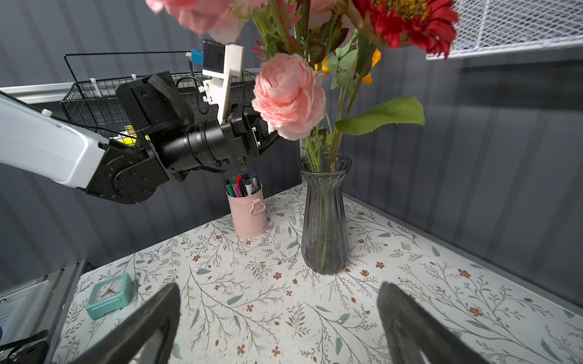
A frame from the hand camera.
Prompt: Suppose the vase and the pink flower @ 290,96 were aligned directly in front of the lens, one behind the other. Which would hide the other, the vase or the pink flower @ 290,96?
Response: The pink flower.

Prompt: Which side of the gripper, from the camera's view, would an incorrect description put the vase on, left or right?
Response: Left.

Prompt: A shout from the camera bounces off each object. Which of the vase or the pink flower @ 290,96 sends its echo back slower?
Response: The vase.

